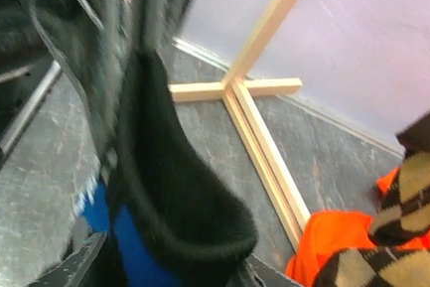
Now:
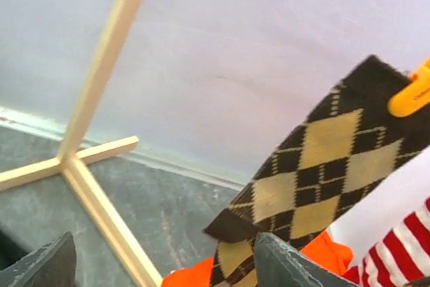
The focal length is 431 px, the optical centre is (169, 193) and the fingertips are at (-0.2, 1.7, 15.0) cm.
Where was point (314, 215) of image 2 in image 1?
out of view
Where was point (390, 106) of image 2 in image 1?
out of view
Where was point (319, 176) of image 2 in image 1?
out of view
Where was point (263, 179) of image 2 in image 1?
out of view
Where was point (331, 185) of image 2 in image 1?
out of view
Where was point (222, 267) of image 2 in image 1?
[401, 189]
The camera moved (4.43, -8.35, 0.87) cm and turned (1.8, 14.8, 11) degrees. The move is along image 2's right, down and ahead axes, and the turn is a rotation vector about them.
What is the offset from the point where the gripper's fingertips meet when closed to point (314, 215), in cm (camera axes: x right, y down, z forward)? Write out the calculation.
Match in image 1: out of view, so can't triangulate
Depth by eye ≈ 31.8 cm
Right of the camera = (x − centre x) × depth ÷ focal length = (314 − 169) × 31.8 ÷ 431 = 10.7 cm
Down from the camera = (y − centre y) × depth ÷ focal length = (215 − 193) × 31.8 ÷ 431 = 1.6 cm
From the fingertips = (right, down, depth) − fingertips = (10.7, 1.6, 31.8) − (-0.2, 1.7, 15.0) = (10.9, -0.1, 16.8) cm
Between the fingers? no
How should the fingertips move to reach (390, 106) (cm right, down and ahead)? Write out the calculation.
Match in image 1: out of view, so can't triangulate
Depth by eye ≈ 24.7 cm
Right of the camera = (x − centre x) × depth ÷ focal length = (390 − 169) × 24.7 ÷ 431 = 12.7 cm
Down from the camera = (y − centre y) × depth ÷ focal length = (106 − 193) × 24.7 ÷ 431 = -5.0 cm
From the fingertips = (right, down, depth) − fingertips = (12.7, -5.0, 24.7) − (-0.2, 1.7, 15.0) = (12.9, -6.7, 9.7) cm
Between the fingers? no
